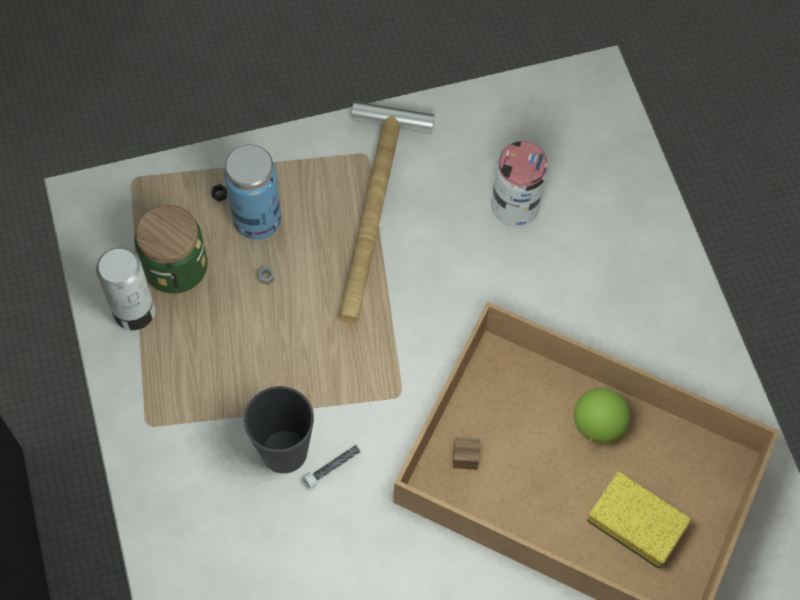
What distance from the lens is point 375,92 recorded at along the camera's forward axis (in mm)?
3064

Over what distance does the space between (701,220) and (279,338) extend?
1.398 meters

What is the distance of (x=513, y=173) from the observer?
177.2 cm

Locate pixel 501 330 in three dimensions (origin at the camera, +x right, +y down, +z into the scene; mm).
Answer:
(127, 38, 1784)

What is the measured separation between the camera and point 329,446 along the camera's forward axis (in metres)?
1.739

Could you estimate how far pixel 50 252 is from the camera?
2885 mm

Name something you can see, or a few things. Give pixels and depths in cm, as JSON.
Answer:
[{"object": "jar", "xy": [171, 249], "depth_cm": 174.0}]

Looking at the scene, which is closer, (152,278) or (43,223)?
(152,278)

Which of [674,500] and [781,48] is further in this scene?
[781,48]

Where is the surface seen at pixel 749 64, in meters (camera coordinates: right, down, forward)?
(0.765, -0.516, 3.111)

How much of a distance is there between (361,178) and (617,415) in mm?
480

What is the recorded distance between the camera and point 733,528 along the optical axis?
165.5 cm

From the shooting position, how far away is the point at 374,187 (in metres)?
1.866

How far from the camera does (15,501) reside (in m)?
2.472

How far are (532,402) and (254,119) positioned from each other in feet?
4.739

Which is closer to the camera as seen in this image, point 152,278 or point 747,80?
point 152,278

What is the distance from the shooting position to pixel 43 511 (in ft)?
8.700

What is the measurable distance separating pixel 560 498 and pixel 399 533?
199mm
